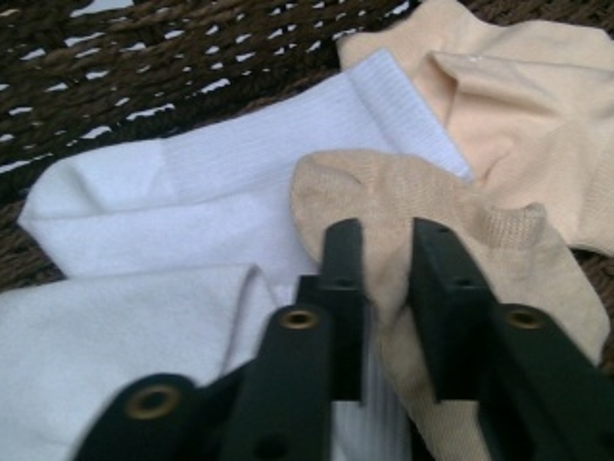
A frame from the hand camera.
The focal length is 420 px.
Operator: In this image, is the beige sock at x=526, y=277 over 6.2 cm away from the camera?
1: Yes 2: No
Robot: 1
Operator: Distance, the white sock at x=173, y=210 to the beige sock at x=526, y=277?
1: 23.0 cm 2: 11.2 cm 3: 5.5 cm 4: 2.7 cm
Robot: 2
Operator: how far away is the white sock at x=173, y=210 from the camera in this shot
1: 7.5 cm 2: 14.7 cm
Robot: 2
